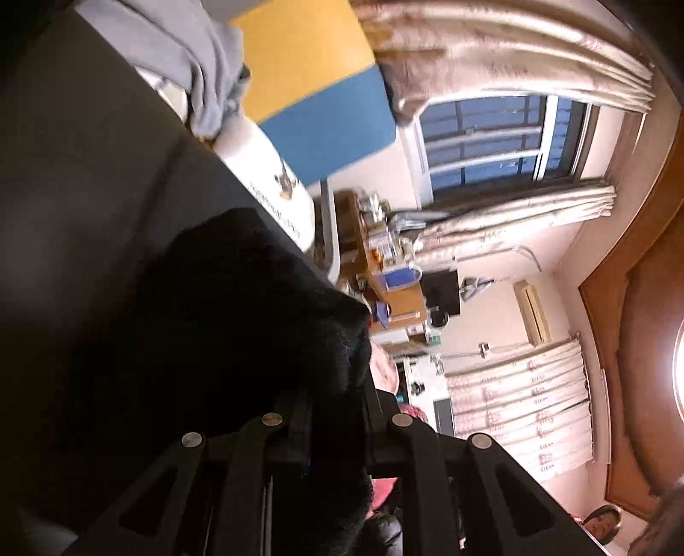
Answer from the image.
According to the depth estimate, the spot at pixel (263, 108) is 0.667m from the camera.
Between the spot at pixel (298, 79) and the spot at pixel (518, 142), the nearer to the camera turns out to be the spot at pixel (298, 79).
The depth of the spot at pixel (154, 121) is 0.223m.
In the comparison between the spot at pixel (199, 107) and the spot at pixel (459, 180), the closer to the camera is the spot at pixel (199, 107).
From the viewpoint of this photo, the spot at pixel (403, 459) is 0.062m away.
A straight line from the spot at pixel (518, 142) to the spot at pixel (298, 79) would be 1.487m long.
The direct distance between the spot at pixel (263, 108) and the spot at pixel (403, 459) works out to 0.926m.
